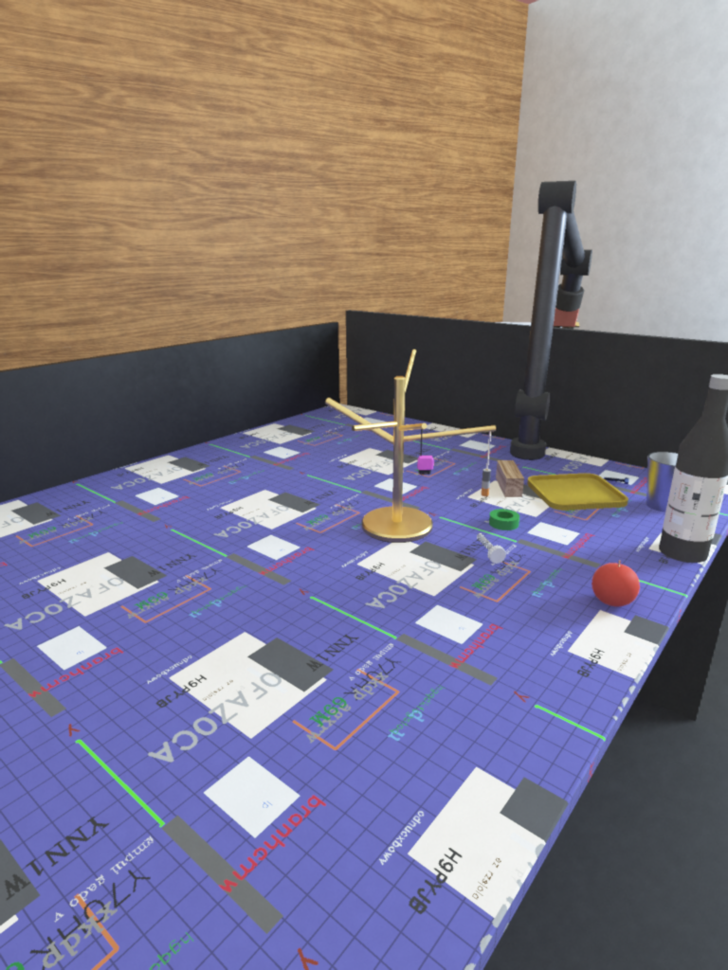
> Where along the depth axis is the tray at (576, 492), counting from the camera?
[1] 63 centimeters [2] 251 centimeters [3] 503 centimeters [4] 125 centimeters
[4] 125 centimeters
> I wonder if the block at (509, 478) is further away from the camera than the plug at (425, 464).
[1] Yes [2] No
[1] Yes
> How far is the spot at (724, 523) from where the picture was taken?
[1] 60 centimeters [2] 386 centimeters [3] 208 centimeters [4] 112 centimeters
[4] 112 centimeters
> Estimate the extra distance from the camera to the bolt at (493, 551) compared with the spot at (14, 806).
[1] 80 centimeters [2] 158 centimeters [3] 41 centimeters [4] 21 centimeters
[3] 41 centimeters
> Let me know the depth of the spot at (566, 322).
[1] 166 centimeters [2] 243 centimeters
[1] 166 centimeters
> Can you tell me whether the spot at (671, 505) or the spot at (138, 125) is closer to the camera?
[1] the spot at (138, 125) [2] the spot at (671, 505)
[2] the spot at (671, 505)
> 53 centimeters — is the spot at (659, 458) closer than that to the camera?
[1] No [2] Yes
[1] No
> Tell me if the spot at (500, 483) is nearer to the camera than 60 centimeters.
[1] No [2] Yes
[1] No
